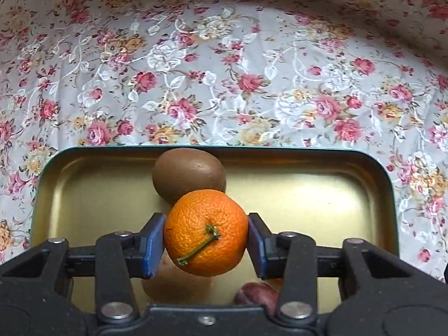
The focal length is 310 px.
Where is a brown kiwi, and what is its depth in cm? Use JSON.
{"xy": [189, 175], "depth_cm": 22.6}
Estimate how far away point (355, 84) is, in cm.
29.9
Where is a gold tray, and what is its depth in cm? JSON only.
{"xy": [307, 202], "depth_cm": 25.7}
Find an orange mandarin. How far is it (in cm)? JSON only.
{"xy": [202, 226], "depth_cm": 12.8}
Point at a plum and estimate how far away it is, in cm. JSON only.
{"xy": [256, 294], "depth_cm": 20.7}
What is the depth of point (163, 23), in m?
0.354
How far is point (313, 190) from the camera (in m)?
0.261
